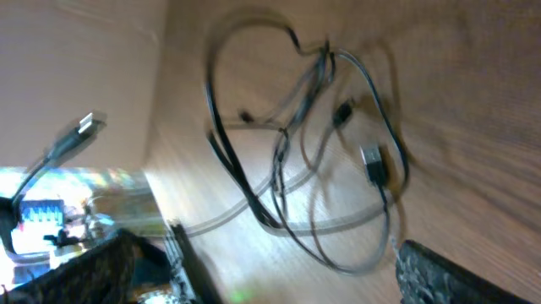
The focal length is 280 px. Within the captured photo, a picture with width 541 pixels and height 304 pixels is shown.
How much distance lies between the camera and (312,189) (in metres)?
0.267

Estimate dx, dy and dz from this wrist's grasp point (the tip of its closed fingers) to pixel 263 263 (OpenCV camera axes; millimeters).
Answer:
(-5, 99, 232)

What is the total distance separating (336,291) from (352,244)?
0.048 metres

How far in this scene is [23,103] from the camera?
24.64 inches

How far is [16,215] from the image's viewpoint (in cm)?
12.4

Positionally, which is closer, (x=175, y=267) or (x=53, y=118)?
(x=175, y=267)

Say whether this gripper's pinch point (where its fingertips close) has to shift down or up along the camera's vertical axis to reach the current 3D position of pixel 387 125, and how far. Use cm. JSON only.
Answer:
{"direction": "up", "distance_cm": 5.4}

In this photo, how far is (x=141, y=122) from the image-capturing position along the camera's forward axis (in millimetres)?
778

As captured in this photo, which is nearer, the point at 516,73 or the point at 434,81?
the point at 516,73

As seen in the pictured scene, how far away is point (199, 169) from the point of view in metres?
0.490

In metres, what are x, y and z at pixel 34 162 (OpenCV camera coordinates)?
(-0.585, 0.029, 0.679)

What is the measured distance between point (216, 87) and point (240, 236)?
0.237m

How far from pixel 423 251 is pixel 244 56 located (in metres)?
0.349

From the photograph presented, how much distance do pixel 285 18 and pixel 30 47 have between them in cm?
61.7

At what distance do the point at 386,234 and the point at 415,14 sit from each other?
16.1 centimetres

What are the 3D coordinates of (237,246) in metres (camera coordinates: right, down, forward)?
(-0.043, 0.131, 0.377)

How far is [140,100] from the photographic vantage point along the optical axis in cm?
75.4

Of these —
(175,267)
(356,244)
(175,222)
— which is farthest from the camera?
(175,222)

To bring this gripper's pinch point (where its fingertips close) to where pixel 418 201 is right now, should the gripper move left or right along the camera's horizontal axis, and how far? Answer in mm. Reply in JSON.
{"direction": "right", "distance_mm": 103}

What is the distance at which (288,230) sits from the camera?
0.964 ft

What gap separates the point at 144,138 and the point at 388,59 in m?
0.746

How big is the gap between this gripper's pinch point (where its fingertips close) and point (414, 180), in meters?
0.140

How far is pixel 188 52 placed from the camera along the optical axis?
0.559m

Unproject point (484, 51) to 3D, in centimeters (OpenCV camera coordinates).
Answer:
(12.8, -5.9, 16.0)

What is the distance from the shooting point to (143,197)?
93.01 inches

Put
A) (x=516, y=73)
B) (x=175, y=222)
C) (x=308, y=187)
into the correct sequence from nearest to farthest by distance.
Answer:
(x=516, y=73), (x=308, y=187), (x=175, y=222)
